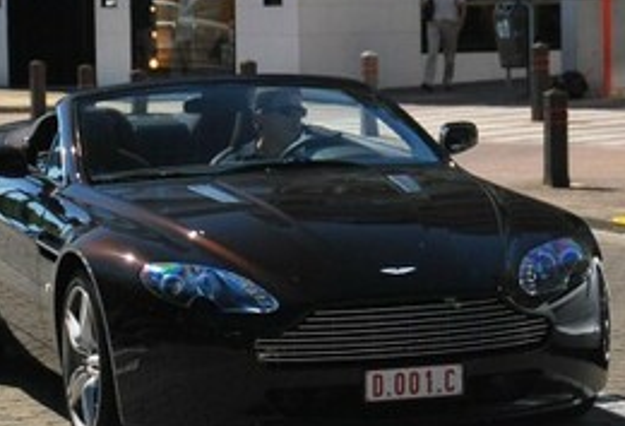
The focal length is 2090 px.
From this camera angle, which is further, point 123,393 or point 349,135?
point 349,135

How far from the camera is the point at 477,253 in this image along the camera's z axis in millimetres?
7871

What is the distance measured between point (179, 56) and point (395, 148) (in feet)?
78.4

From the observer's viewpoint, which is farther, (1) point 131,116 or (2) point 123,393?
(1) point 131,116

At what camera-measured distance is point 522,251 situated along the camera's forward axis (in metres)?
7.99

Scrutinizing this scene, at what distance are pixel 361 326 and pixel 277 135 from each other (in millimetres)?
1817

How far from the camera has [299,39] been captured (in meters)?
30.2

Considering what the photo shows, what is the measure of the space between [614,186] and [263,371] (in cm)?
1044

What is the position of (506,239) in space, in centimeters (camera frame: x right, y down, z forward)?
(74, 10, 802)

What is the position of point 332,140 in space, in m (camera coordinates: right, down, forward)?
(0.09, -0.32, 9.26)

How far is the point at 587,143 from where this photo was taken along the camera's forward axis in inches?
853

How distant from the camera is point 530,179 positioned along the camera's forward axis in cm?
1837

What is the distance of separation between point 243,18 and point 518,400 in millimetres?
23815

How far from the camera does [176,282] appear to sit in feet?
25.2

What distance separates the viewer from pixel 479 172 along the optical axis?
1914 cm

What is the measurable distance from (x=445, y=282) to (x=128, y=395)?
125 cm

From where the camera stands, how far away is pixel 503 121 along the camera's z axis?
24.9 metres

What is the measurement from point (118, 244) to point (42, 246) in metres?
0.80

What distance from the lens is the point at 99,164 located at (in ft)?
29.6

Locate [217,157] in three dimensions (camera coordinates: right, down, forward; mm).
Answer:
(-416, -242, 9139)

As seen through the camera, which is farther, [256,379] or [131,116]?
[131,116]
